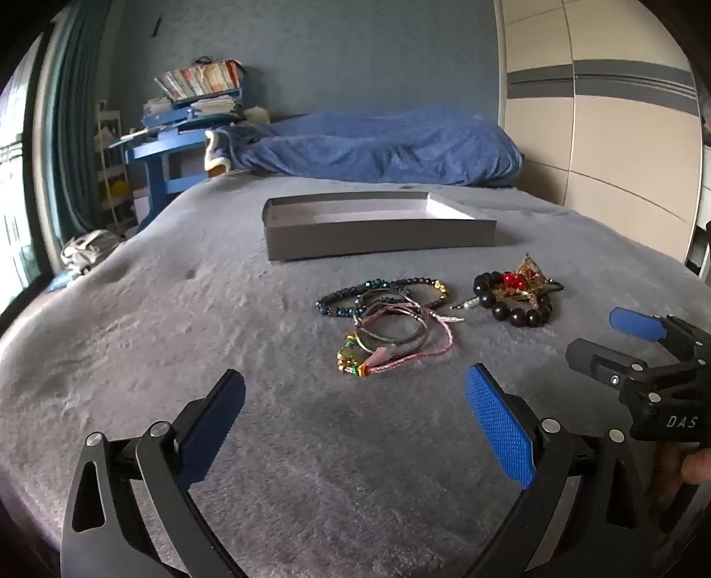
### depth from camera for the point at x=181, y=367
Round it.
5 inches

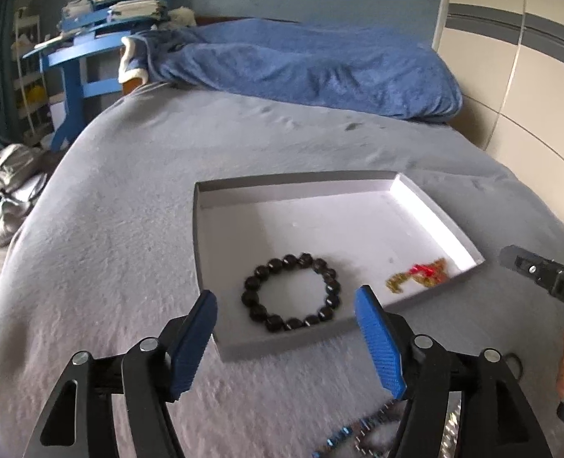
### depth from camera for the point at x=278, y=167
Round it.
16 inches

